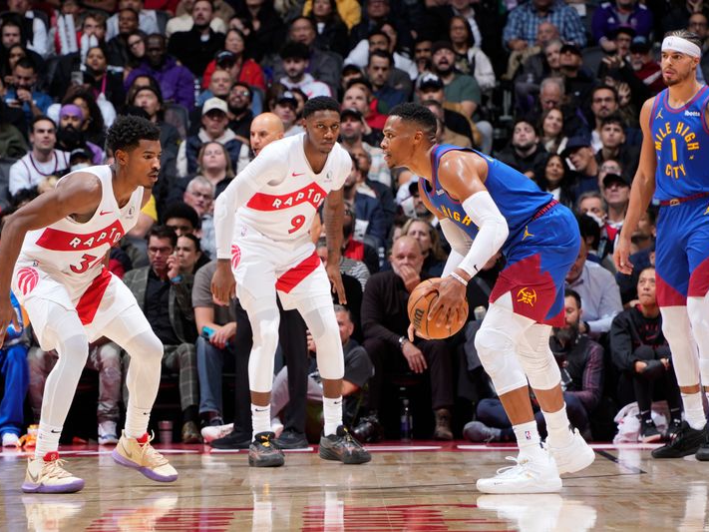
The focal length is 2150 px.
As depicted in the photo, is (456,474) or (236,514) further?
(456,474)

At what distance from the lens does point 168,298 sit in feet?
54.2

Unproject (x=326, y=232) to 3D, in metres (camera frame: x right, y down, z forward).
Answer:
(-0.17, -0.21, 13.40)

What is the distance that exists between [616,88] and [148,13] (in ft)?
22.1

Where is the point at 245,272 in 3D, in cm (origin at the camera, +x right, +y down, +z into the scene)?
(-64, 4, 1256)

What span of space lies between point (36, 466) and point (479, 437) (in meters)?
5.55

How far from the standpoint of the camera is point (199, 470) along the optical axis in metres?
12.0

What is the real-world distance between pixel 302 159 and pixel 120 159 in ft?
6.47

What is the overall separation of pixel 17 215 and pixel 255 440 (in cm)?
292

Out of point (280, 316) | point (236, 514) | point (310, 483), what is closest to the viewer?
point (236, 514)

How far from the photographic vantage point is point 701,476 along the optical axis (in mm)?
10662

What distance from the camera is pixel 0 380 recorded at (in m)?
16.1

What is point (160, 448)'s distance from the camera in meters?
14.8

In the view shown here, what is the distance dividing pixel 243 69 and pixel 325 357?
12109mm

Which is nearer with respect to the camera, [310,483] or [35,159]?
[310,483]

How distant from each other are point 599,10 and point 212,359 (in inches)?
451

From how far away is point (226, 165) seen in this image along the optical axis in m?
19.8

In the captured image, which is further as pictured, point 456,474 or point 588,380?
point 588,380

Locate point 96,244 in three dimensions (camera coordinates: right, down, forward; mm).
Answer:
(-1280, -109, 10644)

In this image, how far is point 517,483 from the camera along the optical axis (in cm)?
969

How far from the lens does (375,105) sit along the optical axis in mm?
22788

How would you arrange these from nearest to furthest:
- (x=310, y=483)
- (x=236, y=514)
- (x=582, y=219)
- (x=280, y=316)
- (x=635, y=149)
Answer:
1. (x=236, y=514)
2. (x=310, y=483)
3. (x=280, y=316)
4. (x=582, y=219)
5. (x=635, y=149)

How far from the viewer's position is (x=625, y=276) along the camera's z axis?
17.6 metres
